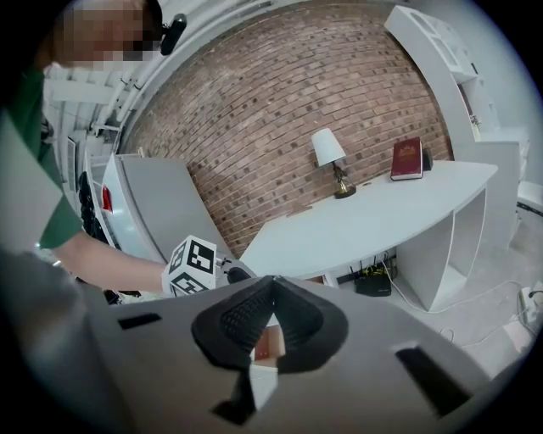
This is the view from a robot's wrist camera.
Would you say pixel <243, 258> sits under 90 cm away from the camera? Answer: yes
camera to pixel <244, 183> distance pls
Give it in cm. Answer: about 89.7 cm
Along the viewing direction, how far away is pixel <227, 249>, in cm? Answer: about 98.9 cm
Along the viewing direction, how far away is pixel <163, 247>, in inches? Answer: about 20.4 in
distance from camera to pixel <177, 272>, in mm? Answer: about 155 mm
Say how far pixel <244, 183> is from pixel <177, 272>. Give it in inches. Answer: about 31.6 in
